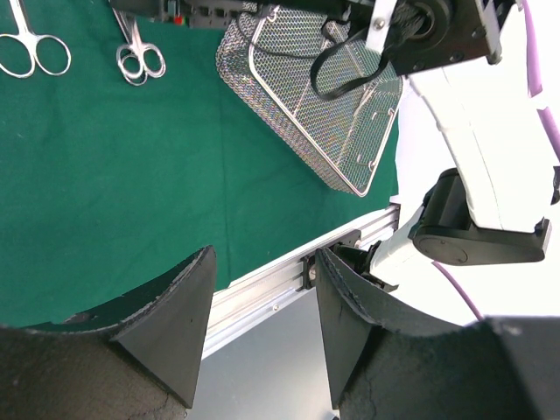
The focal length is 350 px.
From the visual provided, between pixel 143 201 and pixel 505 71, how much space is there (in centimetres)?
33.3

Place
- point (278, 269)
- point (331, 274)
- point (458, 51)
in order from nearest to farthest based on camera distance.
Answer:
point (331, 274) → point (458, 51) → point (278, 269)

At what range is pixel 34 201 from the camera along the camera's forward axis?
292 mm

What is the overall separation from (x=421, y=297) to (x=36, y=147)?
2.850ft

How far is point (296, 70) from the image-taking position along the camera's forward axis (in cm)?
50.4

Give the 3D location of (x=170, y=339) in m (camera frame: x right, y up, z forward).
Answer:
(-0.028, -0.032, 0.088)

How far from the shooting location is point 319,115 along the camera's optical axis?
1.864 ft

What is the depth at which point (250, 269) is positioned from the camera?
0.521 m

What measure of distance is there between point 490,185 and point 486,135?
5.4 centimetres

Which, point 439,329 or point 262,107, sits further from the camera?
point 262,107

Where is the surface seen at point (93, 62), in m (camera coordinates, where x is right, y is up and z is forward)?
(-0.166, 0.136, 0.305)

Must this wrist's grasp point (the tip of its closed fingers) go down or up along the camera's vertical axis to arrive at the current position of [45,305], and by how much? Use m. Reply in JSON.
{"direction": "down", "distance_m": 0.068}

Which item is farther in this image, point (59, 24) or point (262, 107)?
point (262, 107)

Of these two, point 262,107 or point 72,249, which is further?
point 262,107

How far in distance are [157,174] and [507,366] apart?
37.9 centimetres

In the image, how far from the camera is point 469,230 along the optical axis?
0.320m

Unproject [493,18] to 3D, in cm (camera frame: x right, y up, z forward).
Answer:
(11.4, 10.3, 18.0)

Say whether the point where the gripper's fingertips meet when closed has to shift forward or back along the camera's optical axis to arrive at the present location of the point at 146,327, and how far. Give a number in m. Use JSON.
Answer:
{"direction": "back", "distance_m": 0.077}

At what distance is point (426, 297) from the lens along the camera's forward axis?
34.32 inches

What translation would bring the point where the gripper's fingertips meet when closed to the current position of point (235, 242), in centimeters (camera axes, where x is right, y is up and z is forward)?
(-5.4, -2.3, 33.5)

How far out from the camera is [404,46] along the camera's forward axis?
19.7 centimetres

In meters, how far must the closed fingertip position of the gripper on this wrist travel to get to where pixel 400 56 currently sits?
0.147

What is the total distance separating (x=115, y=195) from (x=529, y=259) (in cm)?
38.7

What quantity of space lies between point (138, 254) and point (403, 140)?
0.705 meters

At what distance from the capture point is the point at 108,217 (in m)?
0.344

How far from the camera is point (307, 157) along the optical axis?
52.9 cm

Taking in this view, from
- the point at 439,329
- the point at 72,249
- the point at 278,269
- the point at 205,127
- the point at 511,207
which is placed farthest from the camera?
the point at 278,269
